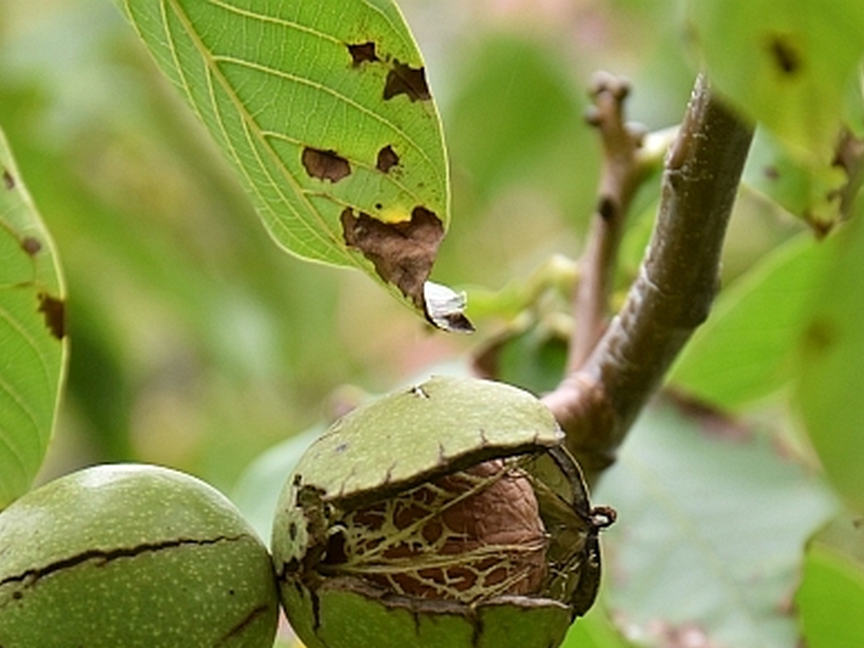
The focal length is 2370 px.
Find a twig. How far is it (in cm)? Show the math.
Location: (661, 284)
Edge pixels: (586, 472), (733, 115)
Apparent span = sqrt((733 - 586)^2 + (472 - 115)^2) = 386 px
Actual span: about 5.8 cm
Depth = focal length * actual span / apparent span = 2370 * 5.8 / 386 = 35.6 cm
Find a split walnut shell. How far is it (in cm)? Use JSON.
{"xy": [438, 544], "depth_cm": 34.8}
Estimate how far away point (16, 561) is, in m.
0.349
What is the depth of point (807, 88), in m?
0.275
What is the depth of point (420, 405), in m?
0.341
